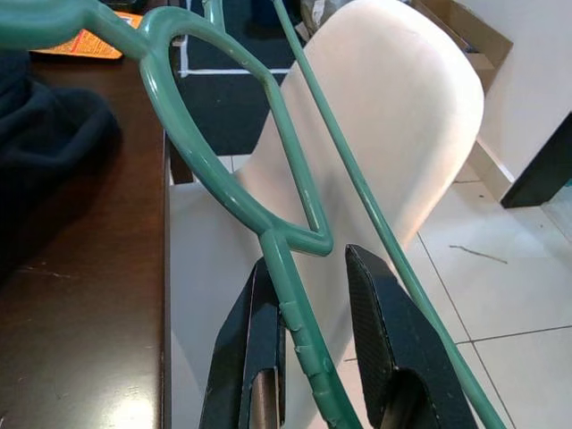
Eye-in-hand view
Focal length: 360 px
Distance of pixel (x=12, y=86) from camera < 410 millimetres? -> yes
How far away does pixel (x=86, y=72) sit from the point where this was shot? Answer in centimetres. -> about 33.5 centimetres
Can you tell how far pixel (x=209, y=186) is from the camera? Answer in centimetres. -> about 8.1 centimetres
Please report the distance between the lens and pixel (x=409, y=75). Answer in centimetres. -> about 28.7 centimetres
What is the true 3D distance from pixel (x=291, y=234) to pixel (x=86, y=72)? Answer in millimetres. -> about 330 millimetres
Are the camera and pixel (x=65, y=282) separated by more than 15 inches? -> no
